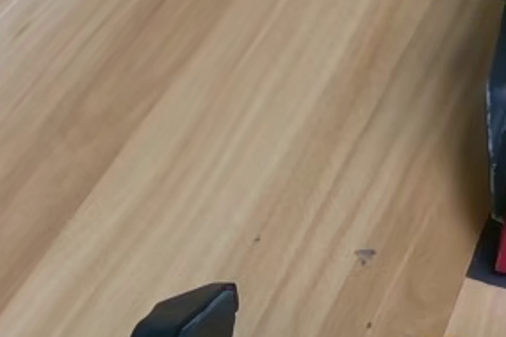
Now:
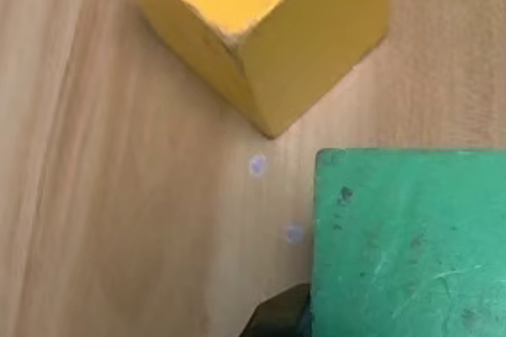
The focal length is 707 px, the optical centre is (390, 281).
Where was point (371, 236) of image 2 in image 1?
out of view
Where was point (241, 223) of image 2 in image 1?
out of view
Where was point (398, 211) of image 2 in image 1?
out of view
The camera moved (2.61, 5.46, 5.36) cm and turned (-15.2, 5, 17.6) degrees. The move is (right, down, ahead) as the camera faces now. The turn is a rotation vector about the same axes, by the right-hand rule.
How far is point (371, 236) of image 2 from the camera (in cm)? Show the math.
In image 1: out of view, so can't triangulate
Estimated depth ≈ 10.4 cm
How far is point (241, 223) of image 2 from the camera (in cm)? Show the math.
In image 1: out of view, so can't triangulate
Estimated depth ≈ 15.0 cm
